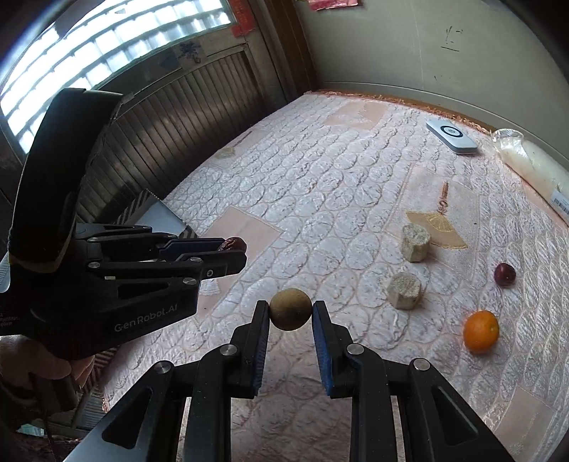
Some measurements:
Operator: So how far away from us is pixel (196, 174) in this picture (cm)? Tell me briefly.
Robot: Pixel (196, 174) sits 38.7 cm from the camera.
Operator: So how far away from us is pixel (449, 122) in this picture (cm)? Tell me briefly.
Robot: Pixel (449, 122) sits 28.4 cm from the camera.
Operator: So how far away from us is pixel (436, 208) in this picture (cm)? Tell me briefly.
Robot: Pixel (436, 208) sits 20.1 cm from the camera.
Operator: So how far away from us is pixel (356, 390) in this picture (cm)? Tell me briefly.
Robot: Pixel (356, 390) sits 6.1 cm from the camera.
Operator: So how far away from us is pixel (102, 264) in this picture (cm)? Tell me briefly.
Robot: Pixel (102, 264) sits 8.0 cm from the camera.
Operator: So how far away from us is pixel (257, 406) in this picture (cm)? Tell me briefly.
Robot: Pixel (257, 406) sits 14.7 cm from the camera.
